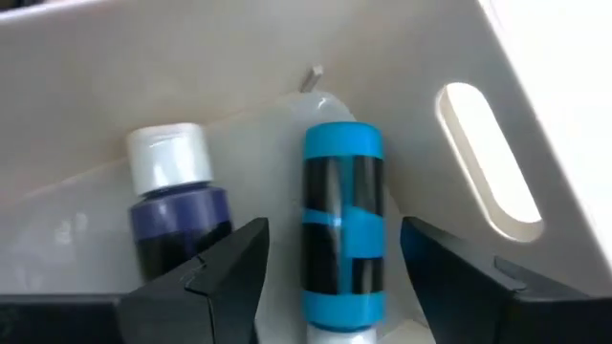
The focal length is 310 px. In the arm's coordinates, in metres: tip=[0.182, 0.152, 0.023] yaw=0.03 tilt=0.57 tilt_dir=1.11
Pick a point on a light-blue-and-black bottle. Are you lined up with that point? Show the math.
Light-blue-and-black bottle: pixel (344, 225)
Where the gripper would land: (337, 229)
Error right in the picture ≈ -0.001 m
Error up in the picture ≈ 0.001 m
Picture right, in the arm's axes = (cos(yaw), sin(yaw)) = (cos(0.03), sin(0.03)) = (1.000, 0.030)
Picture up, in the arm's axes = (-sin(yaw), cos(yaw)) = (-0.030, 1.000)
Move = error right × picture right + error up × picture up = -0.001 × (1.000, 0.030) + 0.001 × (-0.030, 1.000) = (-0.001, 0.001) m
New position = tip + move = (0.182, 0.152) + (-0.001, 0.001) = (0.181, 0.153) m
Length of the move = √((-0.001)² + 0.001²) = 0.001 m
Lined up (within 0.02 m)? 0.001 < 0.02, so yes
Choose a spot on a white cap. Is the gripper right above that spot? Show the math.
White cap: pixel (170, 159)
Where the gripper would land: (337, 229)
Error right in the picture ≈ -0.056 m
Error up in the picture ≈ 0.023 m
Picture right, in the arm's axes = (cos(yaw), sin(yaw)) = (cos(0.03), sin(0.03)) = (1.000, 0.030)
Picture up, in the arm's axes = (-sin(yaw), cos(yaw)) = (-0.030, 1.000)
Move = error right × picture right + error up × picture up = -0.056 × (1.000, 0.030) + 0.023 × (-0.030, 1.000) = (-0.057, 0.021) m
New position = tip + move = (0.182, 0.152) + (-0.057, 0.021) = (0.125, 0.173) m
Length of the move = √((-0.057)² + 0.021²) = 0.061 m
Lined up (within 0.02 m)? 0.061 ≥ 0.02, so no
